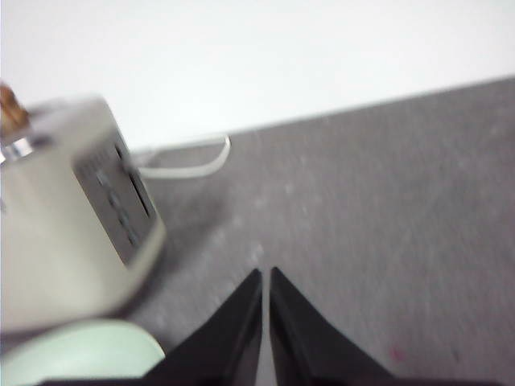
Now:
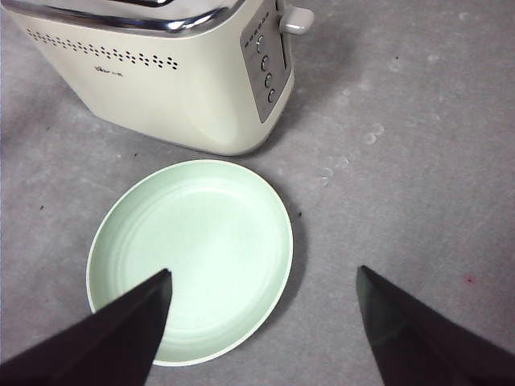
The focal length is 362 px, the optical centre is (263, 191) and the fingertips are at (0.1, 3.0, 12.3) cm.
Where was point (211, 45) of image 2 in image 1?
[41, 175]
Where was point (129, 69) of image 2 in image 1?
out of view
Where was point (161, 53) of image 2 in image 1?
out of view
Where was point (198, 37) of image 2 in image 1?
[25, 168]
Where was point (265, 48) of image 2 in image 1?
[111, 184]
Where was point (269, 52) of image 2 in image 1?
[118, 190]
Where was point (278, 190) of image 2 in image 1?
[157, 338]
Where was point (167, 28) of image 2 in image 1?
out of view
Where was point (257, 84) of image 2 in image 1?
[107, 219]
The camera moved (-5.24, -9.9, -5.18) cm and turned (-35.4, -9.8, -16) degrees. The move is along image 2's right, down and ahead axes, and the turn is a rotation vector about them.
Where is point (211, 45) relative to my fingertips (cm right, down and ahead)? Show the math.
In image 1: (41, 175)
Lens distortion: small
With the camera's turn undone = (41, 175) rotated by (35.4, 9.8, 16) degrees = (117, -147)
Shift in y = -147 - 45 = -192 px
Pixels from centre = -147 - 191 = -338 px
Depth = (focal length × move down - pixels from centre × move ahead) / shift = (362 × (-9.9) - (-338) × (-5.18)) / (-192) = (-3583.8 - 1750.84) / (-192) = -5334.64 / (-192) = 27.8 cm
Right of the camera = (x - centre x) × depth / focal length = (211 - 263) × 27.8 / 362 = -4.0 cm
Down from the camera = (y - centre y) × depth / focal length = (45 - 191) × 27.8 / 362 = -11.2 cm
Offset = (right, down, depth) - fingertips = (-4.0, -11.2, 27.8) - (0.1, 3.0, 12.3) = (-4.1, -14.2, 15.5) cm
Is that point where the fingertips would close? no
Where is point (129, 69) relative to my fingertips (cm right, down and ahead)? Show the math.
In image 1: out of view, so can't triangulate
Depth ≈ 31.7 cm
Right of the camera = (x - centre x) × depth / focal length = (129 - 263) × 31.7 / 362 = -11.7 cm
Down from the camera = (y - centre y) × depth / focal length = (69 - 191) × 31.7 / 362 = -10.7 cm
Offset = (right, down, depth) - fingertips = (-11.7, -10.7, 31.7) - (0.1, 3.0, 12.3) = (-11.8, -13.7, 19.4) cm
Is that point where the fingertips would close? no
